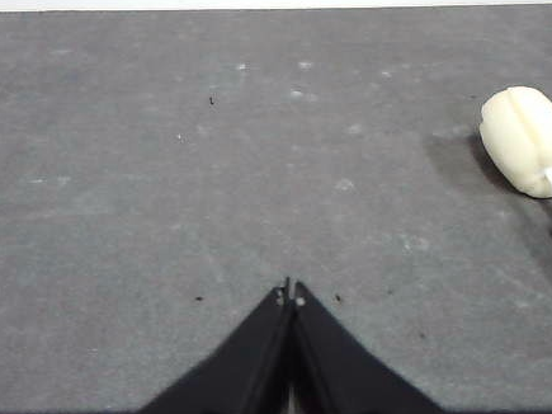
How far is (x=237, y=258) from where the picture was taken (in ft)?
1.068

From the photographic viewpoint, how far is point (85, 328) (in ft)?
0.928

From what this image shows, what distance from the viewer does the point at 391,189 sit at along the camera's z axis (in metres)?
0.383

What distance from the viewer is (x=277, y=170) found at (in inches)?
15.84

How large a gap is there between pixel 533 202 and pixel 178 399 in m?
0.343

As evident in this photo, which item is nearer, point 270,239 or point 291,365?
point 291,365

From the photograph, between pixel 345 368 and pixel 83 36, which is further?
pixel 83 36

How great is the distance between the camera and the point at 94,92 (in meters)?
0.506

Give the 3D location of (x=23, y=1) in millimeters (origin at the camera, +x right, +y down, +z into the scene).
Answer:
(-301, -245, 691)

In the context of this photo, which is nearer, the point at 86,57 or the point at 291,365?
the point at 291,365

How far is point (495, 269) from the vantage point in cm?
31.8

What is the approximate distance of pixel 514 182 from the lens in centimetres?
37.3

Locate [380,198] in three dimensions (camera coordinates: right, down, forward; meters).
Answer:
(0.068, -0.005, 0.375)

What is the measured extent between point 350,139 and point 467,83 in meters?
0.162

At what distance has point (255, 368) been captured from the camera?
3.61 inches

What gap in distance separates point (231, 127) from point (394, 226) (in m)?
0.169

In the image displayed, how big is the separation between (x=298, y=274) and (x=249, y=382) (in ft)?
0.747

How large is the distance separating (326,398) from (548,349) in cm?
22.8

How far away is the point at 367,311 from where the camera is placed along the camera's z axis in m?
0.292

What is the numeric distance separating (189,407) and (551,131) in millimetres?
339

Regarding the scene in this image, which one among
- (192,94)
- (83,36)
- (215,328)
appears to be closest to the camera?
(215,328)

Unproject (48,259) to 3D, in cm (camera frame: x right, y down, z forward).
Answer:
(-12.5, 2.9, 32.3)

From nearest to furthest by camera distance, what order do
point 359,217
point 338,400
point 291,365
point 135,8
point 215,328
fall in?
point 338,400
point 291,365
point 215,328
point 359,217
point 135,8
